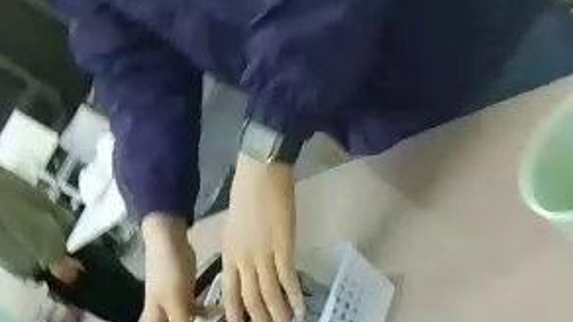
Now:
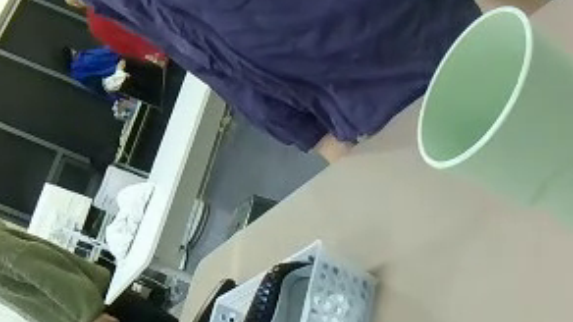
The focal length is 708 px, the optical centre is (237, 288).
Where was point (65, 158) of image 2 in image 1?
[38, 89]
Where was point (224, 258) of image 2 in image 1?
[215, 229]
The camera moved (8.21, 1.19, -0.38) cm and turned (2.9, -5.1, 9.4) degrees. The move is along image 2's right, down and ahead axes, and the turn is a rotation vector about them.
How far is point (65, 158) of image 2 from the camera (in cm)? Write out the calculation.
Match in image 1: (38, 89)
Lens distortion: too large to triangulate
Depth by eye ≈ 611.7 cm
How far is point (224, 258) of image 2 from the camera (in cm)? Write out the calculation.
Match in image 1: (215, 229)
Lens distortion: small
Without the rotation = (215, 229) rotated by (-2.9, 5.1, -9.4) degrees = (271, 264)
Disparity in x = 271 - 224 = 47 px
Pixels from centre = 271 - 237 = 34 px
Depth = (focal length × move right - pixels from centre × move ahead) / disparity = (708 × 8.21 - 34 × (-0.38)) / 47 = (5812.68 - (-12.92)) / 47 = 5825.6 / 47 = 123.9 cm
